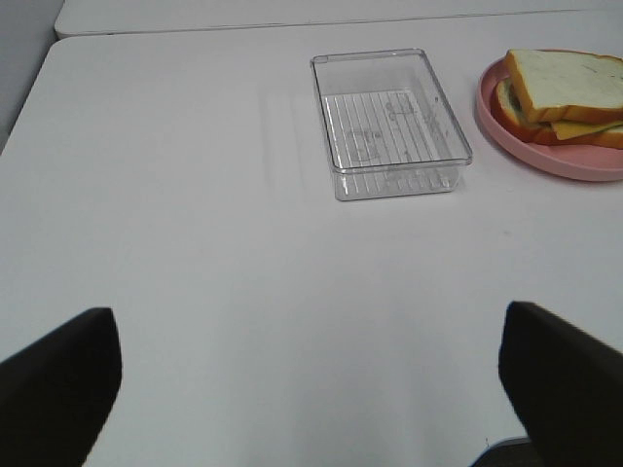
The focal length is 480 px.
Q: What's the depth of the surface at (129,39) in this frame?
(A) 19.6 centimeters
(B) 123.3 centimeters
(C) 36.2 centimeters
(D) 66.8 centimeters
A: D
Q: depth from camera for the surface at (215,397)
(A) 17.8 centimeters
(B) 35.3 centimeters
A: B
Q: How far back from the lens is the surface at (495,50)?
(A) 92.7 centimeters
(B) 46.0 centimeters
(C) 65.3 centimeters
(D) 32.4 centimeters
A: C
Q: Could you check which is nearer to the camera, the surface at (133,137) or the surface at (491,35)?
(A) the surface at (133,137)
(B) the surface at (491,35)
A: A
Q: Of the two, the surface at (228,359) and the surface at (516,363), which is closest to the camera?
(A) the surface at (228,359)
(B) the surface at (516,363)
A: B
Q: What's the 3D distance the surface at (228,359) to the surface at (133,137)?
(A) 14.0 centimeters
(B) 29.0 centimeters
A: B
